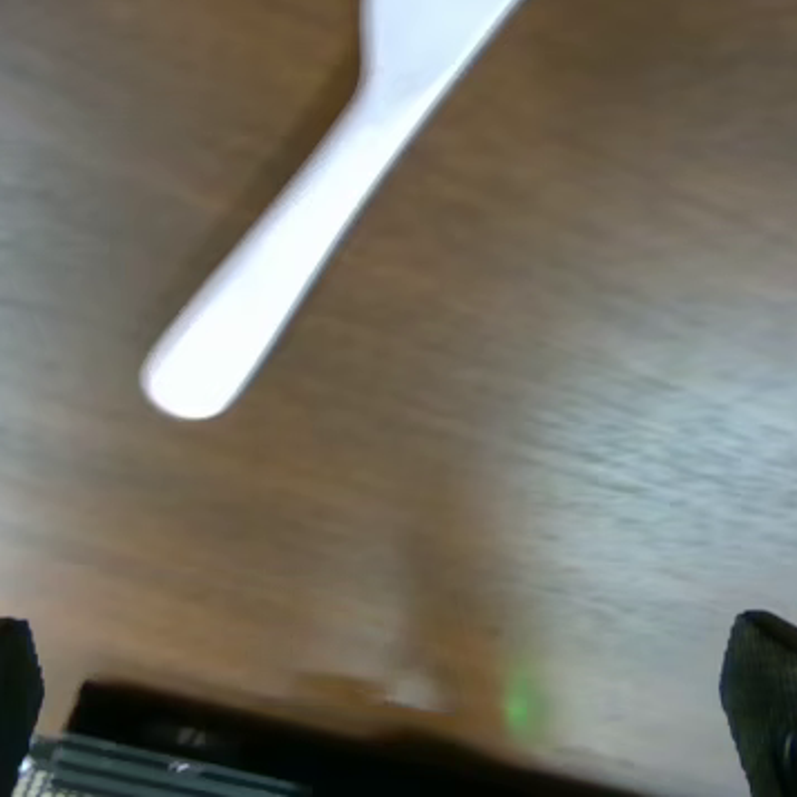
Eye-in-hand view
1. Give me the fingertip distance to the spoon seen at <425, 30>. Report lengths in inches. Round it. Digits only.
4
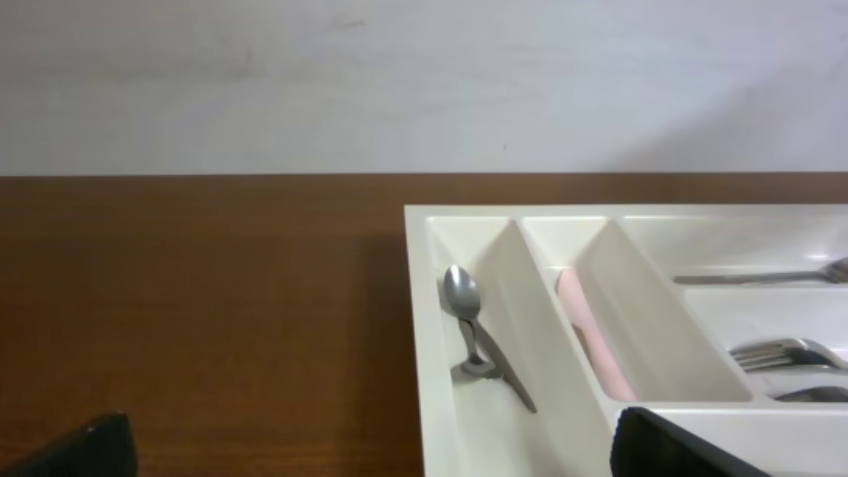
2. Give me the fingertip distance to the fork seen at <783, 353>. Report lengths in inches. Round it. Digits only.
14
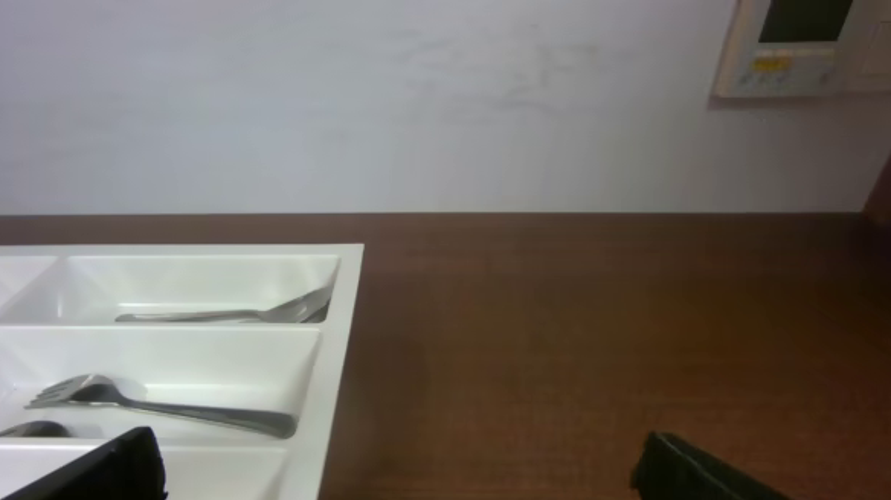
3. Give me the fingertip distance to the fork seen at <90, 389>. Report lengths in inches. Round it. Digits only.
14
